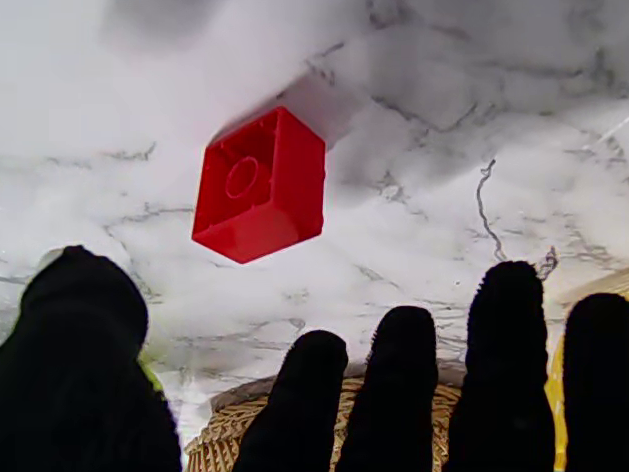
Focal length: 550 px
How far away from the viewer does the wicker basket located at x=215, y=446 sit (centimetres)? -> 42.2 cm
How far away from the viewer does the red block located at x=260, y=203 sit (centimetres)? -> 14.8 cm
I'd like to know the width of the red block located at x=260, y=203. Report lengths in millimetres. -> 36 mm
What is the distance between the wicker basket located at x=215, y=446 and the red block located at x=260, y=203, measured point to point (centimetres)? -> 32.6 cm
